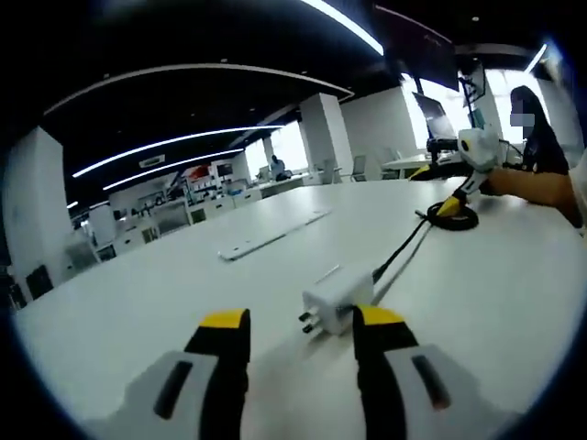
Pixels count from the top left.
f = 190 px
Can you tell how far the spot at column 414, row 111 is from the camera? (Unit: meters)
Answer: 3.480 m or so.
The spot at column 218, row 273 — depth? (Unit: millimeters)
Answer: Its depth is about 273 mm.
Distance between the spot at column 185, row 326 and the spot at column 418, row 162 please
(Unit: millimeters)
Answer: My estimate is 2275 mm.
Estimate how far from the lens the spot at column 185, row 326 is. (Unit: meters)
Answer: I'd estimate 0.157 m.
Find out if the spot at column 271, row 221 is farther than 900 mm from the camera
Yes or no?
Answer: no
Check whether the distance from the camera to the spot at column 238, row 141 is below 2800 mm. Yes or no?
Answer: no
